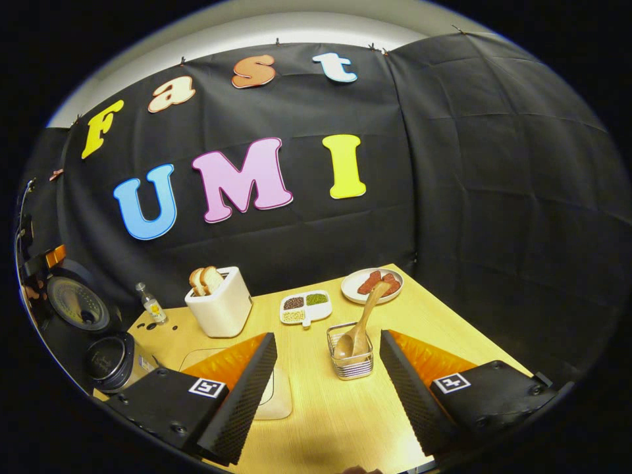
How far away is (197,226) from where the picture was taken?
0.725 meters

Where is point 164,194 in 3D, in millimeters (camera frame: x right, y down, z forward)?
(-597, -193, 661)

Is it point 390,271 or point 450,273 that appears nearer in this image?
point 390,271

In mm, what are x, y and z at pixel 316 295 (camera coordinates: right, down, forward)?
(2, 211, 655)

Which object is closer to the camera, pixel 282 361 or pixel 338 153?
pixel 282 361

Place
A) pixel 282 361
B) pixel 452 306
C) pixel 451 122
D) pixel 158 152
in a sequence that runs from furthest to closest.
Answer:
pixel 452 306 > pixel 451 122 > pixel 158 152 > pixel 282 361

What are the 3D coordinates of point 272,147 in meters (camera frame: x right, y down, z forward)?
(-0.170, -0.396, 0.745)

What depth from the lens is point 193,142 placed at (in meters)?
0.657

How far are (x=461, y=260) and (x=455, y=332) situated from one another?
598 mm

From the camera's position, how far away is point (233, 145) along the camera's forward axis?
0.706 meters

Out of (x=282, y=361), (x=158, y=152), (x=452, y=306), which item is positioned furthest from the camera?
(x=452, y=306)

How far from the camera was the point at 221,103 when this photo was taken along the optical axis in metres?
0.654

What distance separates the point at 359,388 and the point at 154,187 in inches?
38.37

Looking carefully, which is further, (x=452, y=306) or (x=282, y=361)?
(x=452, y=306)

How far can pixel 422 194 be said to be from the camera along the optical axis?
0.926m

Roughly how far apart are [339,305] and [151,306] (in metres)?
0.686

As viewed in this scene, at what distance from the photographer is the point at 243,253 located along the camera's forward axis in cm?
79.2

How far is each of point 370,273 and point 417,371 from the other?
0.651 meters

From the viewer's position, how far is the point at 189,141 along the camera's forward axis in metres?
0.650

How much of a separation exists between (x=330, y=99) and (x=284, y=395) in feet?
3.867

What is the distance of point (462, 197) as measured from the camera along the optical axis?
2.499 feet

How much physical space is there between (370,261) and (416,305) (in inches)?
17.90

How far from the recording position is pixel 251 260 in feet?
2.637
